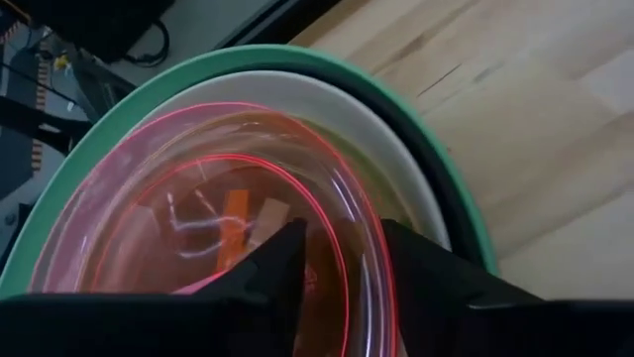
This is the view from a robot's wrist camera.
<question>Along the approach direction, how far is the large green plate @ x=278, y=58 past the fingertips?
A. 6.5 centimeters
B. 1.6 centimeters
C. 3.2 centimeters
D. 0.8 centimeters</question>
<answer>A. 6.5 centimeters</answer>
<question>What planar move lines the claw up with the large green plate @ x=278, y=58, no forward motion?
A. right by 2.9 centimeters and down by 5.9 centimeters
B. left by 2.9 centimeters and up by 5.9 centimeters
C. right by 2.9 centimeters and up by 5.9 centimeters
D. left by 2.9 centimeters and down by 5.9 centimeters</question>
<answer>B. left by 2.9 centimeters and up by 5.9 centimeters</answer>
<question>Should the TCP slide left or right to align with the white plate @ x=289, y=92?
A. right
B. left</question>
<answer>B. left</answer>
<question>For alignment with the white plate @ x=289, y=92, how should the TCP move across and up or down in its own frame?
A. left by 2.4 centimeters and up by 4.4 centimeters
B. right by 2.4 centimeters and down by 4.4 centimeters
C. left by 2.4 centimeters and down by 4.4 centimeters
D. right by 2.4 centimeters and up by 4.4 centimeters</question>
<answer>A. left by 2.4 centimeters and up by 4.4 centimeters</answer>
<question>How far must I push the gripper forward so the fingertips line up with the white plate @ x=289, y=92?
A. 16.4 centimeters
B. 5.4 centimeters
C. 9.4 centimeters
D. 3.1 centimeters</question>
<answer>B. 5.4 centimeters</answer>
